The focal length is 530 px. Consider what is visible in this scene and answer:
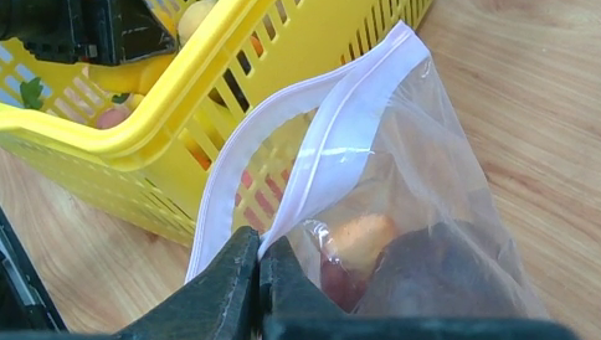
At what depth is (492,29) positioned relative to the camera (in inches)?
21.50

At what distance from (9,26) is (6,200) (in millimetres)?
352

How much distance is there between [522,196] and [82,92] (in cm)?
42.6

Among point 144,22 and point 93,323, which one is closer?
point 144,22

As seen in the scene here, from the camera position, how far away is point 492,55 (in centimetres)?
52.8

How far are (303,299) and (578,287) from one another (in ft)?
1.14

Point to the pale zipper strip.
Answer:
[345,118]

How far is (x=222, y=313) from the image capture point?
0.09m

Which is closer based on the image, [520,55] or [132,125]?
[132,125]

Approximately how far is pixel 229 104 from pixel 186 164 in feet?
0.14

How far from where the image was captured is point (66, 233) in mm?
567

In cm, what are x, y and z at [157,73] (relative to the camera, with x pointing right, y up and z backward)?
(-12.6, 8.4, -46.2)

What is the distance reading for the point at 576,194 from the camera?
0.42 meters

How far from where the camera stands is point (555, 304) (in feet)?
1.23

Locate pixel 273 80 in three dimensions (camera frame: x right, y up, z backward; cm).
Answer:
(-1.7, 5.8, -34.4)

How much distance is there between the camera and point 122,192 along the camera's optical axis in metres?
0.37

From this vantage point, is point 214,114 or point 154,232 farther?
point 154,232

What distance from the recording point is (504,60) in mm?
518
